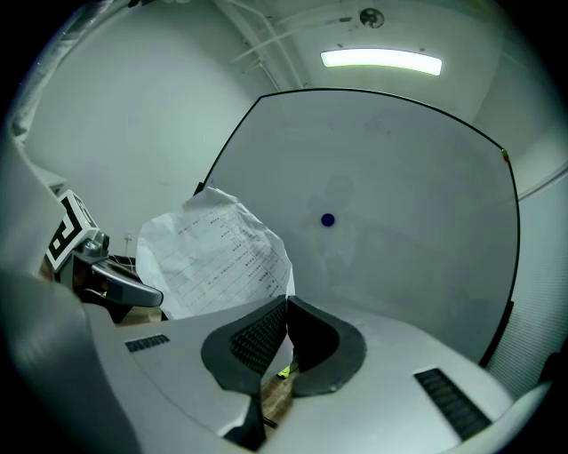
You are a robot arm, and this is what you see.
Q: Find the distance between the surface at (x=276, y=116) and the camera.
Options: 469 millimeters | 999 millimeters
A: 469 millimeters
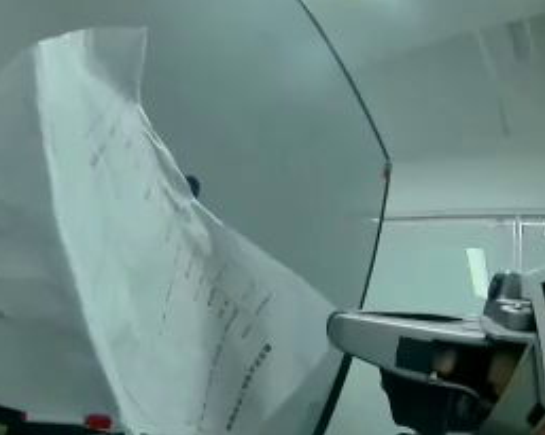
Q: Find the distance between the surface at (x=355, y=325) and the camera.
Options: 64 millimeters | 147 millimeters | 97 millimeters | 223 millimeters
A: 223 millimeters
